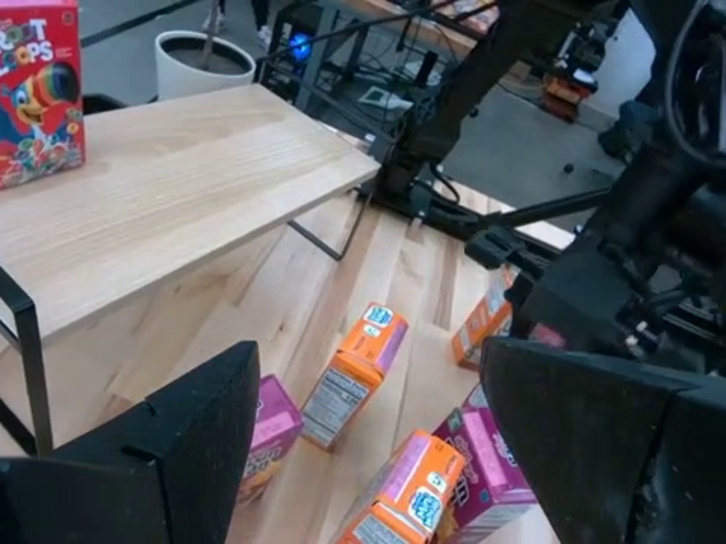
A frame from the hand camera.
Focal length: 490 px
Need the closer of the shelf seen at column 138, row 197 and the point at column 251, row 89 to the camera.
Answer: shelf seen at column 138, row 197
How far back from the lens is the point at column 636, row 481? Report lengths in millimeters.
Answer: 64
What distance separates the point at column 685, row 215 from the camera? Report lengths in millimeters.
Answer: 306
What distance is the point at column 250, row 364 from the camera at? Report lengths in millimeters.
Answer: 96
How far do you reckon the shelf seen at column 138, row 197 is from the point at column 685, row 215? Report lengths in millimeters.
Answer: 379
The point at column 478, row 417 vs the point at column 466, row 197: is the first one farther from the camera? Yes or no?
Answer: no
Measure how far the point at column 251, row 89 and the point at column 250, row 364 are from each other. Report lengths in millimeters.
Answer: 571
